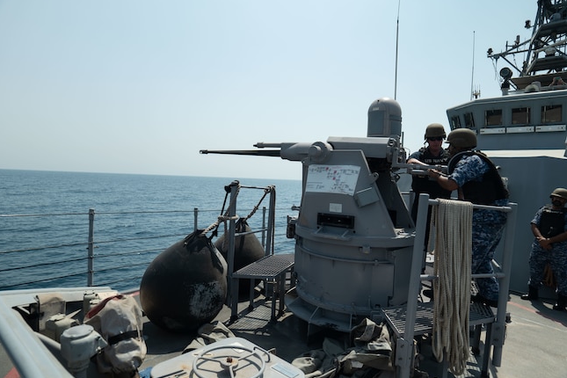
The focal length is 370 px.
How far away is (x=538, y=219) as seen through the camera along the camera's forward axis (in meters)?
5.40

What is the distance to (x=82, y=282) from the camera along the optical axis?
11428 millimetres

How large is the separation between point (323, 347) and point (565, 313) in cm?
388

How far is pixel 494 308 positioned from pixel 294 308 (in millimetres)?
1895

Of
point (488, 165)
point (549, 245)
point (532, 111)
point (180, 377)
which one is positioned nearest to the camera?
point (180, 377)

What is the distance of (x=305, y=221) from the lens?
392cm

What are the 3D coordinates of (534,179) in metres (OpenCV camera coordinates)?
(4.03, -0.15, 5.91)

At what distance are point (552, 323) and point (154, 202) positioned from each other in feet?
157

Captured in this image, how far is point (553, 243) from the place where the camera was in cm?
523

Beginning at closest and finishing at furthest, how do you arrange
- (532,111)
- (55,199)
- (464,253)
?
(464,253), (532,111), (55,199)

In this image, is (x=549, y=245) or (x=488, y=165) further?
(x=549, y=245)

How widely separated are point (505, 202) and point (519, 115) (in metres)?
5.00

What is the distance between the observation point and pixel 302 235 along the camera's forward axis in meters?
3.87

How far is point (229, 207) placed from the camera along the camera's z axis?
4450mm

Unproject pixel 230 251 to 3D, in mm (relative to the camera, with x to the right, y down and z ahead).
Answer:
(-643, 765, 4511)

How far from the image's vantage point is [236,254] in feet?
17.2

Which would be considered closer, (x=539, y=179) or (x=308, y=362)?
(x=308, y=362)

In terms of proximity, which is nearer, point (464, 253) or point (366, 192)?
point (464, 253)

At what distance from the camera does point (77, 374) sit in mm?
1712

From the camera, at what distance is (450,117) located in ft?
30.1

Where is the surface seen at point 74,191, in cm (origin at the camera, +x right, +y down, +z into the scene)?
(-3378, 35, 5978)

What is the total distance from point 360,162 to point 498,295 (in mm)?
1674

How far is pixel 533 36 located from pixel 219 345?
40.6 feet
